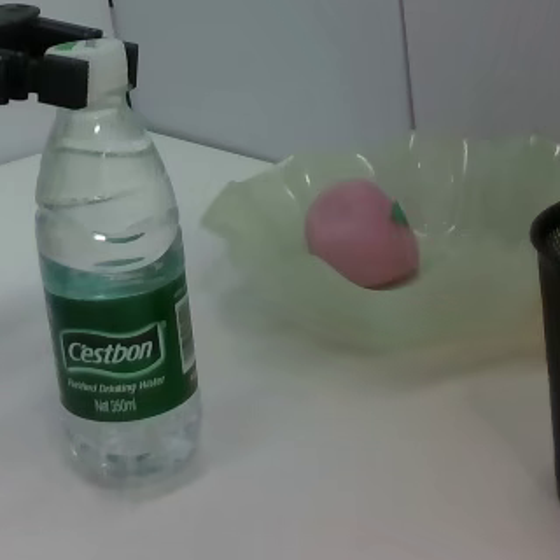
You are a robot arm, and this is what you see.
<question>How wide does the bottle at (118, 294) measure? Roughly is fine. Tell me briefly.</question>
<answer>The breadth of the bottle at (118, 294) is about 6 centimetres.</answer>
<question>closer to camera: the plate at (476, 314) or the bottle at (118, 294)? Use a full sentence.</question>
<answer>When the plate at (476, 314) and the bottle at (118, 294) are compared by distance to the camera, the closer is the bottle.</answer>
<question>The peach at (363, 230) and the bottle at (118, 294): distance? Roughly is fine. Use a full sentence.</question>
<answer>Measured in 3D, the distance from the peach at (363, 230) to the bottle at (118, 294) is 21 centimetres.</answer>
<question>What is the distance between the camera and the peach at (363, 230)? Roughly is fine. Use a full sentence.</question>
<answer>The peach at (363, 230) lies at roughly 58 centimetres from the camera.</answer>
